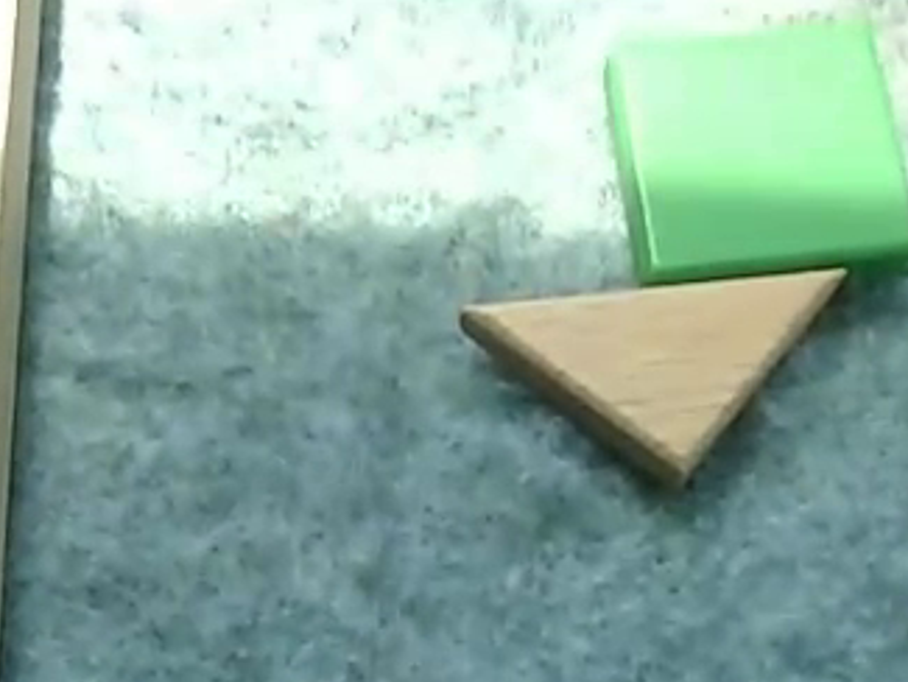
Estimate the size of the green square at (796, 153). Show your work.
Actual size ≈ 3.5 cm
Edges: (619, 171), (898, 144)
Size in pixels = √((898 − 619)² + (171 − 144)²) = 280 px
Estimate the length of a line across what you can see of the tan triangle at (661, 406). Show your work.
Actual size ≈ 2.5 cm
Edges: (651, 286), (669, 484)
Size in pixels = √((669 − 651)² + (484 − 286)²) = 199 px
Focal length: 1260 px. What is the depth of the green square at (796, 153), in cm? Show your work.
Distance from the camera = focal length × actual size / size in pixels = 1260 × 3.5 / 280 = 15.8 cm
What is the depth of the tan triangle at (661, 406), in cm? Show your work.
Distance from the camera = focal length × actual size / size in pixels = 1260 × 2.5 / 199 = 15.8 cm
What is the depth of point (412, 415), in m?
0.163
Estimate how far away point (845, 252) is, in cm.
15.7
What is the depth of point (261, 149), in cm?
17.5
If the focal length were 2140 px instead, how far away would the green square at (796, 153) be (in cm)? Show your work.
Distance from the camera = focal length × actual size / size in pixels = 2140 × 3.5 / 280 = 26.8 cm
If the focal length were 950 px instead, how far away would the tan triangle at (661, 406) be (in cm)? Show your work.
Distance from the camera = focal length × actual size / size in pixels = 950 × 2.5 / 199 = 11.9 cm
